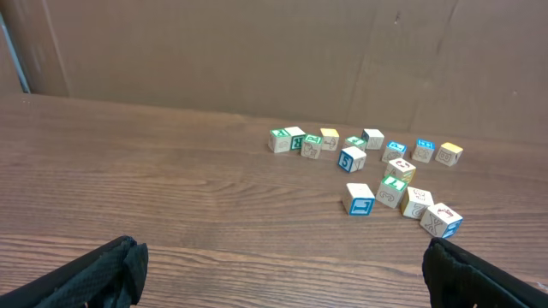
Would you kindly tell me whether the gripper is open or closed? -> The gripper is open, with its two fingers wide apart.
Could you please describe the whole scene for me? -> A group of small, mostly white cubes with coloured faces and printed markings is scattered towards the right side of a brown surface. A plain brown wall stands behind them, and two black gripper fingers appear at the lower corners of the view.
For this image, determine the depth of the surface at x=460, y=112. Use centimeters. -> About 61.0 centimetres
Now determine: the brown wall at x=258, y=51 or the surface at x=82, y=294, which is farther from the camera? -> The brown wall at x=258, y=51
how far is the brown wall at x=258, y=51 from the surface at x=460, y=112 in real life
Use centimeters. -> About 46.2 centimetres
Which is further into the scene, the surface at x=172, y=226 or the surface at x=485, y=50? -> The surface at x=485, y=50
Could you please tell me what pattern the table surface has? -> Dark wood grain
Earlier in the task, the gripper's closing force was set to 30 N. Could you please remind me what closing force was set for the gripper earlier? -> The gripper's closing force was set to 30 N.
